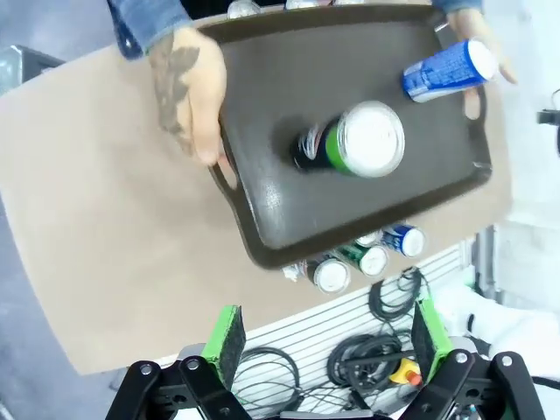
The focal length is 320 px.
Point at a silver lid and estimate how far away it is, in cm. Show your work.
Location: (331, 277)
Opposite edges: (324, 292), (340, 261)
Apparent size = √((340 - 324)² + (292 - 261)²) = 35 px
True size ≈ 5.3 cm
Depth = focal length · true size / apparent size = 320 · 5.3 / 35 = 48.5 cm
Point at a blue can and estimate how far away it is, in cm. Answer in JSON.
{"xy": [405, 240], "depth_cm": 49.0}
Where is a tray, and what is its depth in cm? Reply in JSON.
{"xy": [298, 216], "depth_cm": 41.9}
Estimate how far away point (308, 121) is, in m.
0.40
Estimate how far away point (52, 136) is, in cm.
45.5
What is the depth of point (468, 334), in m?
0.75
